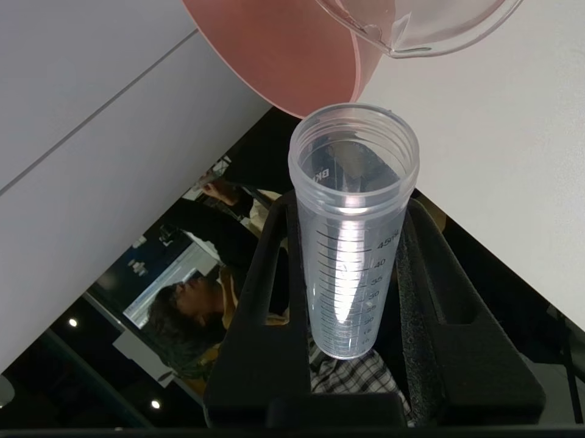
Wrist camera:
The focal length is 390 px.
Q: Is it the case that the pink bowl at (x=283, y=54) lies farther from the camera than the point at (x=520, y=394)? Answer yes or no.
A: Yes.
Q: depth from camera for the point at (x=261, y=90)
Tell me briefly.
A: The camera sees the point at (x=261, y=90) at a depth of 27.9 cm.
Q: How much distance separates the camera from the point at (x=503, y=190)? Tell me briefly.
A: In this image, the depth of the point at (x=503, y=190) is roughly 30.2 cm.
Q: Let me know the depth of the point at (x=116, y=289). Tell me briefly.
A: The range from the camera to the point at (x=116, y=289) is 255.0 cm.
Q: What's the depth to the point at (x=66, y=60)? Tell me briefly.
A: The estimated depth of the point at (x=66, y=60) from the camera is 32.1 cm.
